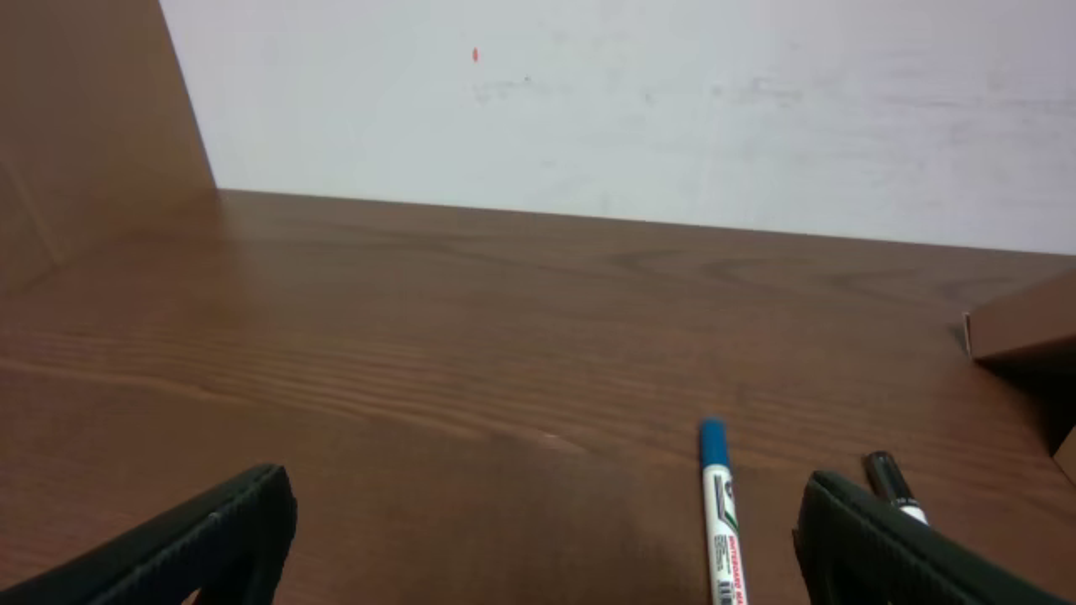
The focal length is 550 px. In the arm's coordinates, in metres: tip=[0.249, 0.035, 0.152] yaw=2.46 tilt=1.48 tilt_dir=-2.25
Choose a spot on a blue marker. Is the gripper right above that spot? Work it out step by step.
Blue marker: pixel (723, 528)
Spot straight below the gripper: below the picture
Offset right in the picture: about 0.090 m
Offset up in the picture: about 0.104 m
Picture right, in the arm's axes = (cos(yaw), sin(yaw)) = (cos(2.46), sin(2.46)) = (-0.777, 0.630)
Picture up, in the arm's axes = (-sin(yaw), cos(yaw)) = (-0.630, -0.777)
Move = offset right * picture right + offset up * picture up = 0.090 * (-0.777, 0.630) + 0.104 * (-0.630, -0.777) = (-0.135, -0.024) m
New position = tip + move = (0.249, 0.035) + (-0.135, -0.024) = (0.114, 0.011) m
Distance to move = sqrt((-0.135)^2 + (-0.024)^2) = 0.137 m
Lined up (within 0.02 m)? 0.137 >= 0.02, so no
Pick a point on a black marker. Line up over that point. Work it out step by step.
Black marker: pixel (883, 473)
Spot straight below the gripper: below the picture
Offset right in the picture: about 0.190 m
Offset up in the picture: about 0.143 m
Picture right, in the arm's axes = (cos(yaw), sin(yaw)) = (cos(2.46), sin(2.46)) = (-0.777, 0.630)
Picture up, in the arm's axes = (-sin(yaw), cos(yaw)) = (-0.630, -0.777)
Move = offset right * picture right + offset up * picture up = 0.190 * (-0.777, 0.630) + 0.143 * (-0.630, -0.777) = (-0.238, 0.009) m
New position = tip + move = (0.249, 0.035) + (-0.238, 0.009) = (0.011, 0.044) m
Distance to move = sqrt((-0.238)^2 + 0.009^2) = 0.238 m
Lined up to begin with (within 0.02 m)? 0.238 >= 0.02, so no
